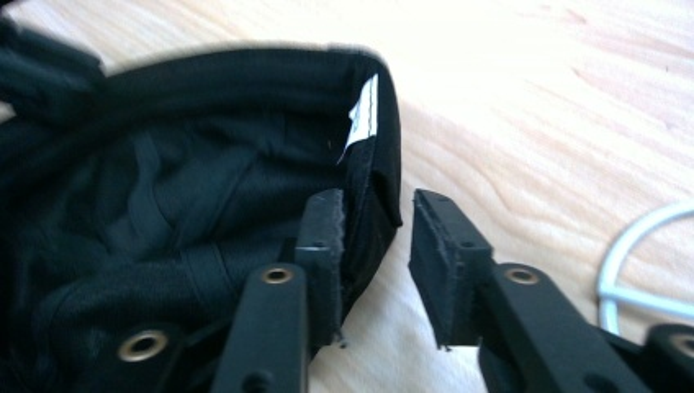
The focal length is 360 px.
Using depth, how far is point [277, 185] from point [467, 156]? Use a full sentence.
Answer:
The actual distance between point [277, 185] and point [467, 156] is close to 9.9 centimeters.
closer to camera: point [277, 185] or point [434, 110]? Use a full sentence.
Answer:
Comparing point [277, 185] and point [434, 110], the smaller distance from the camera belongs to point [277, 185].
i need the depth for point [190, 115]
Use a full sentence.
Answer:
From the lens, point [190, 115] is about 20.5 centimeters away.
the depth at point [511, 136]? Use a full sentence.
Answer:
Point [511, 136] is at a depth of 19.1 centimeters.
What distance is there between point [54, 79] and point [190, 115]? Use a full sentence.
Answer:
Measured point to point, point [54, 79] and point [190, 115] are 6.2 centimeters apart.
